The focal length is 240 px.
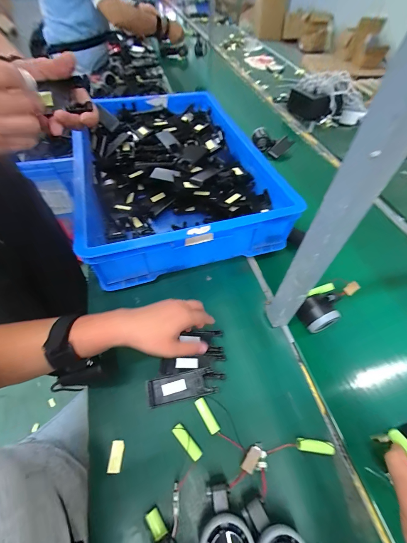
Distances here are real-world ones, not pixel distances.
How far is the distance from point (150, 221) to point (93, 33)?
52.69 inches

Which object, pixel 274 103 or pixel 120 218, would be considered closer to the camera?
pixel 120 218

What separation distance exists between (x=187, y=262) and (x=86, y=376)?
26.6 cm

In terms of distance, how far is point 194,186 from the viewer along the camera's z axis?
1.875 ft

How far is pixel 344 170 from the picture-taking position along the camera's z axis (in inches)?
8.19

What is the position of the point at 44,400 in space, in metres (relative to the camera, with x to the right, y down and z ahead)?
(-0.693, 0.563, 1.057)

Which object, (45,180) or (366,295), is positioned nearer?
(366,295)

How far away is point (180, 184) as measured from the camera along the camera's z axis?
56.9cm

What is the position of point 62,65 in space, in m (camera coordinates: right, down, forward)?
(-0.159, -0.231, 0.282)

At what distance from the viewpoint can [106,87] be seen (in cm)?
115.1

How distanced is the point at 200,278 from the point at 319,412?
310 millimetres

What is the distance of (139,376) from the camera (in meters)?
0.381

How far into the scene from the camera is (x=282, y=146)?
0.835 m

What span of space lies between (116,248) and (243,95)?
1.404m

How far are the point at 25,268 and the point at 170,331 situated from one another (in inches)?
14.07

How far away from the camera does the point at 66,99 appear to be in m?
0.302

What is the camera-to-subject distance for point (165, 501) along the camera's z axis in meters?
0.293

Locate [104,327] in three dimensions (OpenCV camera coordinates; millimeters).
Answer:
(-124, 70, 305)

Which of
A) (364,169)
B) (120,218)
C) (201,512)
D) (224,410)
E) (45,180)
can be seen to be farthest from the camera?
(45,180)

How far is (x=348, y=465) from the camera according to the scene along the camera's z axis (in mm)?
328

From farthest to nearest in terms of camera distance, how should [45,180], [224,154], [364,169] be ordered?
[45,180], [224,154], [364,169]

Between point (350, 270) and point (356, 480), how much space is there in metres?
0.439

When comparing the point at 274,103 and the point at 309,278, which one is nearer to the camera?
the point at 309,278
